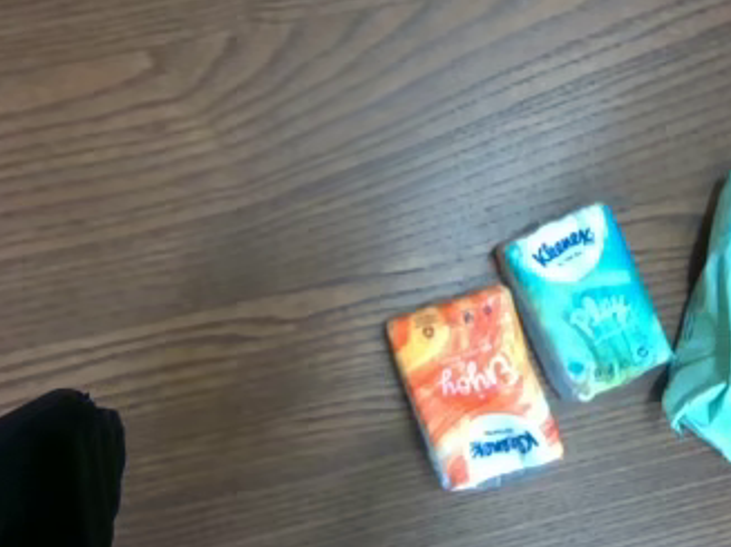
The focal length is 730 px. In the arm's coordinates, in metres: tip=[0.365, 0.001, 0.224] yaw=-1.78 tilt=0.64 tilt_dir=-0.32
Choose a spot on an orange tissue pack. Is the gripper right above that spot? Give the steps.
Orange tissue pack: at (459, 344)
Spot straight below the gripper: (411, 351)
Offset right in the image ≈ 0.019 m
Offset up in the image ≈ 0.002 m
Image right, in the arm's axes = (cos(yaw), sin(yaw)) = (cos(-1.78), sin(-1.78)) = (-0.208, -0.978)
Image up, in the arm's axes = (-sin(yaw), cos(yaw)) = (0.978, -0.208)
Move = offset right × image right + offset up × image up = 0.019 × (-0.208, -0.978) + 0.002 × (0.978, -0.208) = (-0.002, -0.019) m
Goal = tip + move = (0.365, 0.001) + (-0.002, -0.019) = (0.363, -0.018) m
Distance to move = √((-0.002)² + (-0.019)²) = 0.019 m
Lined up (within 0.02 m)? 0.019 < 0.02, so yes
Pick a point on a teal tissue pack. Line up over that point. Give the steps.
Teal tissue pack: at (568, 266)
Spot straight below the gripper: (411, 351)
Offset right in the image ≈ 0.064 m
Offset up in the image ≈ 0.034 m
Image right, in the arm's axes = (cos(yaw), sin(yaw)) = (cos(-1.78), sin(-1.78)) = (-0.208, -0.978)
Image up, in the arm's axes = (-sin(yaw), cos(yaw)) = (0.978, -0.208)
Move = offset right × image right + offset up × image up = 0.064 × (-0.208, -0.978) + 0.034 × (0.978, -0.208) = (0.020, -0.070) m
Goal = tip + move = (0.365, 0.001) + (0.020, -0.070) = (0.385, -0.069) m
Distance to move = √(0.020² + (-0.070)²) = 0.073 m
Lined up before moving (within 0.02 m)? 0.073 ≥ 0.02, so no
